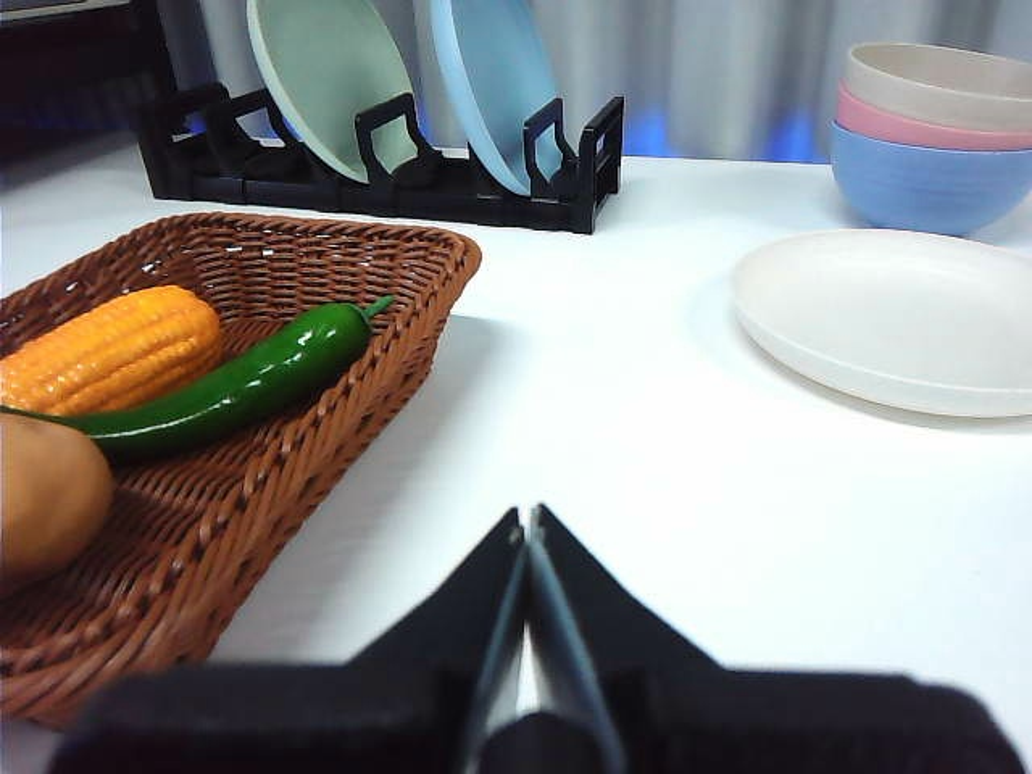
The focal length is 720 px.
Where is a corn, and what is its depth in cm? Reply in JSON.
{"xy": [112, 349], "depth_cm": 30.0}
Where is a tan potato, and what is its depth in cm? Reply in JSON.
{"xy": [47, 492], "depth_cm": 22.6}
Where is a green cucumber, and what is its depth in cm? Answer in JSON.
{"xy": [244, 386], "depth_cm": 31.0}
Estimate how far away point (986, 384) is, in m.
0.361
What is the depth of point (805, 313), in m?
0.426
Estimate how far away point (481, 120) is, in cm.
50.0
